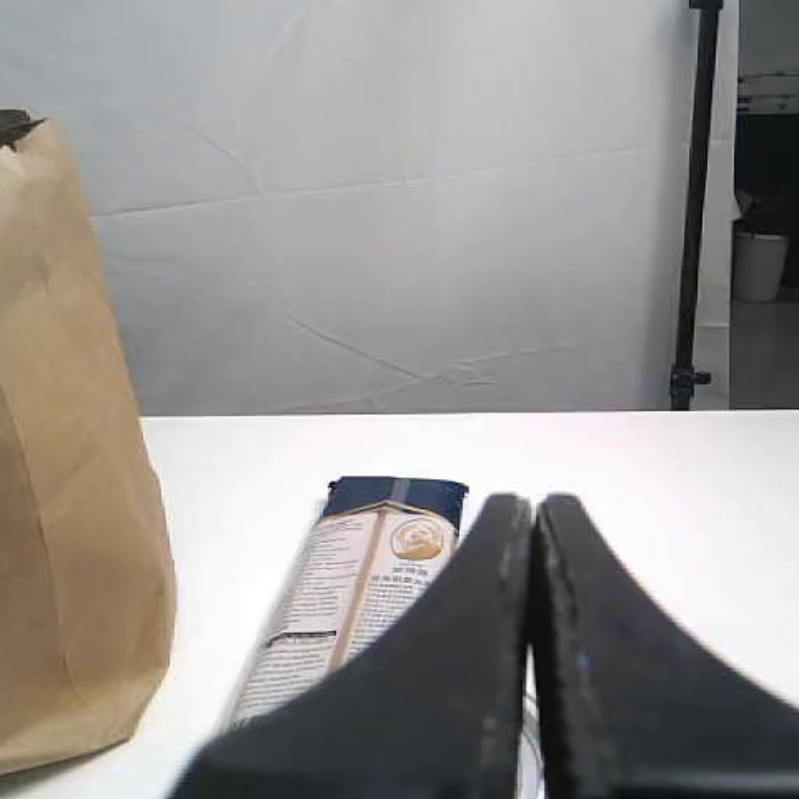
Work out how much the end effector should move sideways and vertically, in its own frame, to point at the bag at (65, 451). left 18.2 cm and down 7.5 cm
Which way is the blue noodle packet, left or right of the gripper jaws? left
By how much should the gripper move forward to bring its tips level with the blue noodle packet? approximately 30.4 cm
